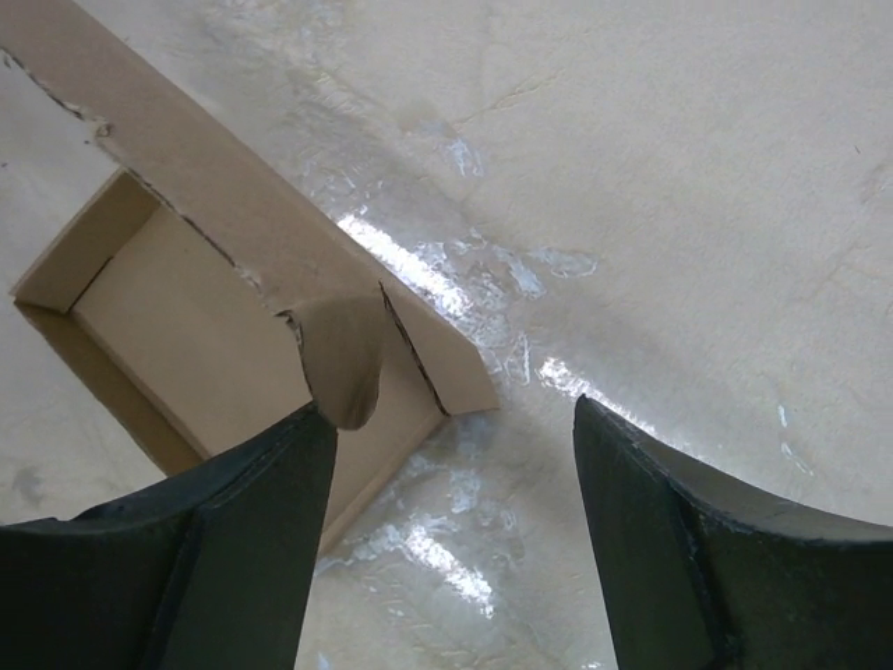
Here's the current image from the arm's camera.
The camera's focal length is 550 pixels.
Operator: How far does the arm still need to advance before the fingertips are even with the box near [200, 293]? No need to be exact. Tell me briefly.
Robot: Close to 0.12m.
Operator: Determine whether the box is positioned to the right of the gripper in the frame. (Y/N)
Robot: N
